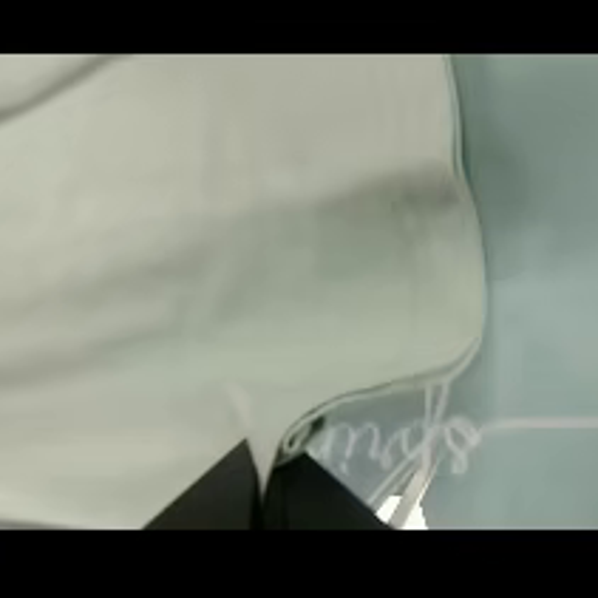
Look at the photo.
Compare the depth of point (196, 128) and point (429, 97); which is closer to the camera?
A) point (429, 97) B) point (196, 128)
A
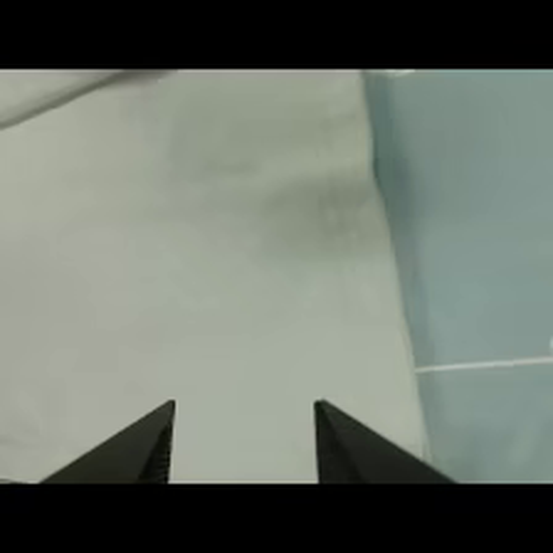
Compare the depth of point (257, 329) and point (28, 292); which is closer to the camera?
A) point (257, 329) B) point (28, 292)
A
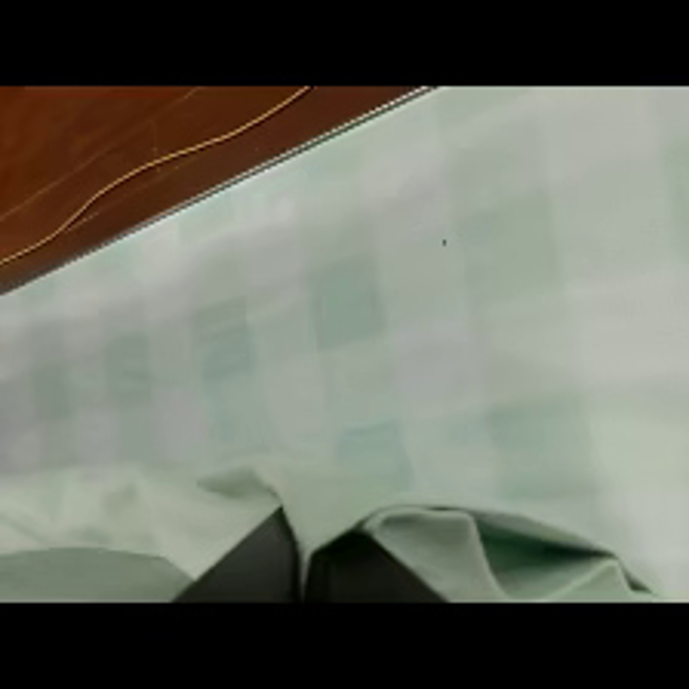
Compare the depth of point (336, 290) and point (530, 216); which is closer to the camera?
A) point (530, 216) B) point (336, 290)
A
